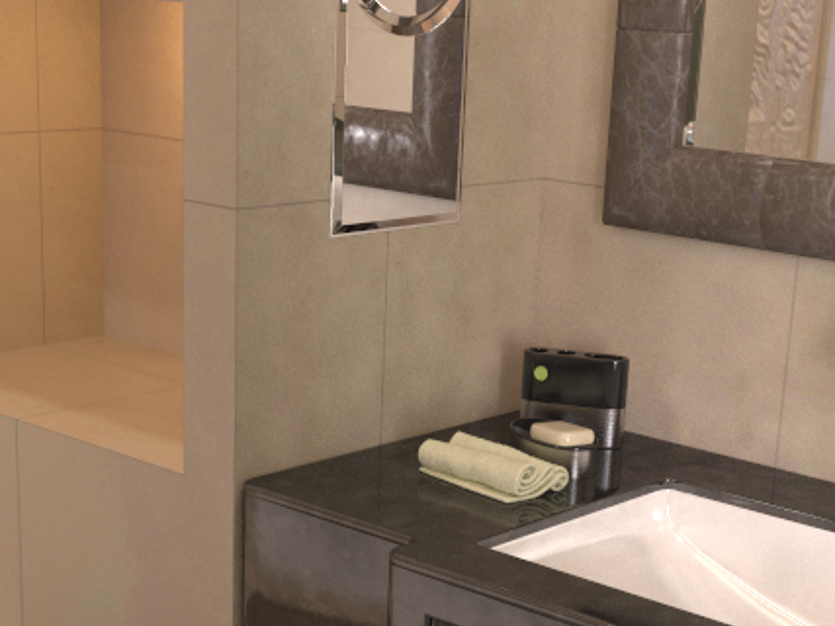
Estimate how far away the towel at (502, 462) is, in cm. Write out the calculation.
Edge pixels: (421, 442), (561, 489)
Physical span ≈ 15.7 cm
Span in the image = sqrt((561 - 421)^2 + (489 - 442)^2) = 148 px
Focal length ≈ 1730 px
Depth = focal length * physical span / span in the image = 1730 * 15.7 / 148 = 183.5 cm
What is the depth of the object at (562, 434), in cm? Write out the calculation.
Edge pixels: (528, 431), (595, 437)
Physical span ≈ 7.3 cm
Span in the image = sqrt((595 - 528)^2 + (437 - 431)^2) = 67 px
Depth = focal length * physical span / span in the image = 1730 * 7.3 / 67 = 188.5 cm
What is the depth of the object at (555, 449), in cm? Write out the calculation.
Edge pixels: (511, 423), (591, 468)
Physical span ≈ 10.2 cm
Span in the image = sqrt((591 - 511)^2 + (468 - 423)^2) = 92 px
Depth = focal length * physical span / span in the image = 1730 * 10.2 / 92 = 191.8 cm
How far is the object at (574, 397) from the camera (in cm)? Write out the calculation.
Edge pixels: (521, 397), (626, 397)
Physical span ≈ 12.1 cm
Span in the image = 626 - 521 = 105 px
Depth = focal length * physical span / span in the image = 1730 * 12.1 / 105 = 199.4 cm
